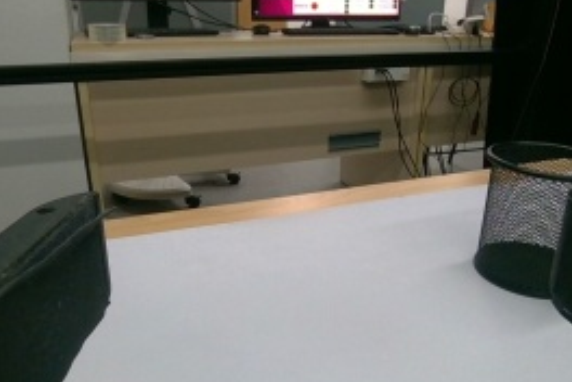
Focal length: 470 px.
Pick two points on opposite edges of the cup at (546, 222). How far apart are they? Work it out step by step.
True size ≈ 12.6 cm
Opposite edges: (537, 298), (556, 143)
Apparent size = √((556 − 537)² + (298 − 143)²) = 156 px
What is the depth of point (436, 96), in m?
1.73
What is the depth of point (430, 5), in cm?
316.0
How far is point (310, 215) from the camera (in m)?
0.49
